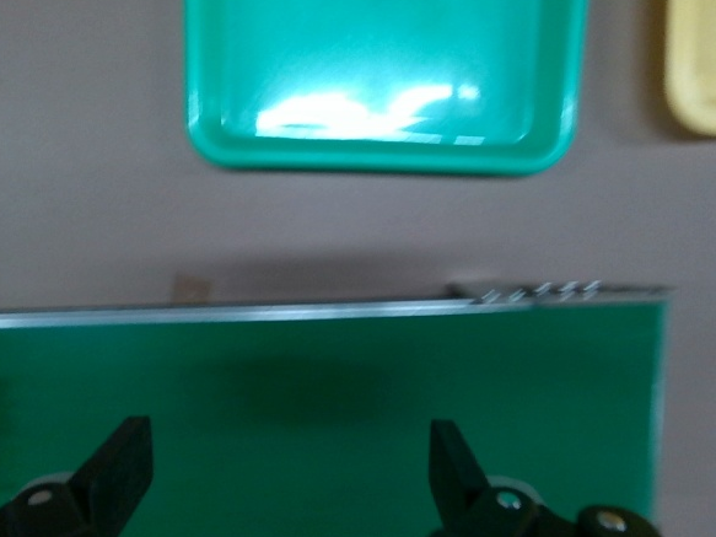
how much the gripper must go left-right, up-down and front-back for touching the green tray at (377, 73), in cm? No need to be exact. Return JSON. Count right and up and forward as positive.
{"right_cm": 5, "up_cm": 17, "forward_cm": 18}
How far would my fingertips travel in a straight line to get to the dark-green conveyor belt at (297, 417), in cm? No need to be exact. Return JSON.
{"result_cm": 13}
